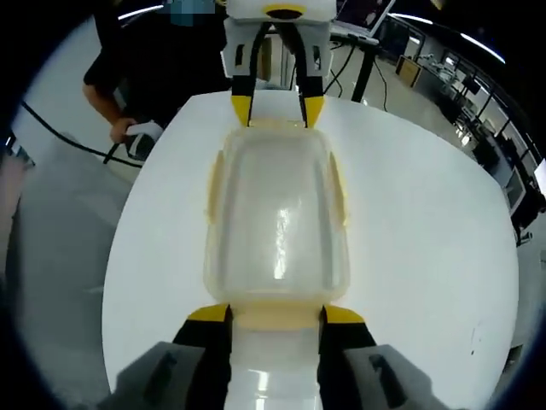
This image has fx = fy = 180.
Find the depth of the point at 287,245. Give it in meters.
Roughly 0.149 meters.
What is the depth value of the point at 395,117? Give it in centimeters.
Roughly 28.3 centimeters.
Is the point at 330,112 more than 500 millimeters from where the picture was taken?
No.
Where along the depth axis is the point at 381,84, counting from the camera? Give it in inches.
Roughly 80.5 inches.
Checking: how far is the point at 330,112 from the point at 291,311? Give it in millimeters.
Roughly 306 millimeters.
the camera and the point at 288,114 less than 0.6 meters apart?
Yes.
